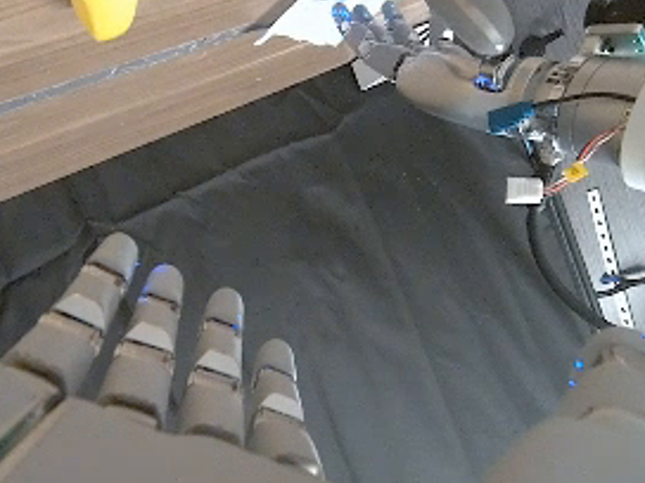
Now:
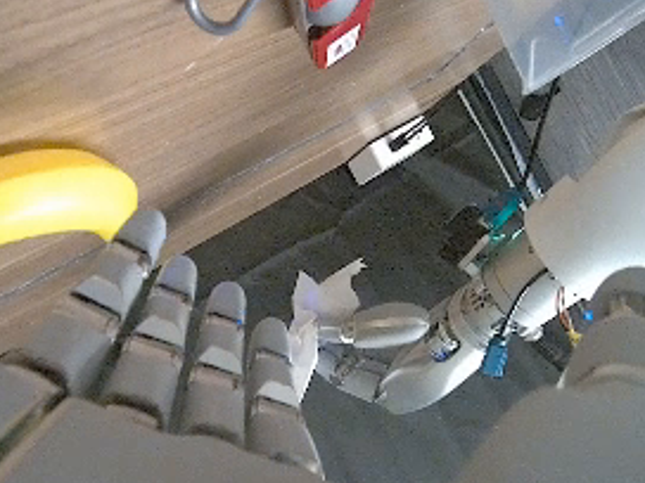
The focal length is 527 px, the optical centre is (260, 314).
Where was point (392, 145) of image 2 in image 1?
hidden
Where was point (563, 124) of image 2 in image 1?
hidden
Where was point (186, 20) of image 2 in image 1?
out of view
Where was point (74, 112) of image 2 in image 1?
out of view
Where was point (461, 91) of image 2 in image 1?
hidden
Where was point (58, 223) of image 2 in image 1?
out of view
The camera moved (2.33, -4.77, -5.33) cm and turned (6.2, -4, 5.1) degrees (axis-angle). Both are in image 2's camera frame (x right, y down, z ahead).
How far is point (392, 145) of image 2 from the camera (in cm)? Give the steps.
In image 1: hidden, so can't triangulate
Estimated depth ≈ 88.7 cm
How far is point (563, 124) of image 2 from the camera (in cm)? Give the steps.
In image 1: hidden, so can't triangulate
Estimated depth ≈ 188.6 cm
